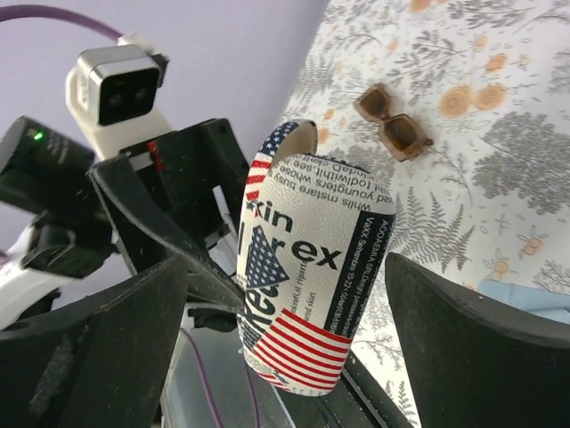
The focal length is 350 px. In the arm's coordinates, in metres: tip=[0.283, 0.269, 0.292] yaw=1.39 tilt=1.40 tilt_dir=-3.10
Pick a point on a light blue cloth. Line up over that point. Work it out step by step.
Light blue cloth: at (549, 305)
Spot straight below the gripper: (293, 264)
Error right in the image ≈ 0.006 m
Error up in the image ≈ 0.007 m (as if seen from straight overhead; perspective puts the point's pixel below the landing spot)
Image right, in the arm's axes = (cos(yaw), sin(yaw)) = (cos(1.39), sin(1.39)) = (0.180, 0.984)
Image up, in the arm's axes = (-sin(yaw), cos(yaw)) = (-0.984, 0.180)
Move = error right * image right + error up * image up = 0.006 * (0.180, 0.984) + 0.007 * (-0.984, 0.180) = (-0.006, 0.007) m
New position = tip + move = (0.283, 0.269) + (-0.006, 0.007) = (0.277, 0.276) m
Length of the move = sqrt((-0.006)^2 + 0.007^2) = 0.009 m
Lined up before the move (within 0.02 m)? 0.009 < 0.02, so yes
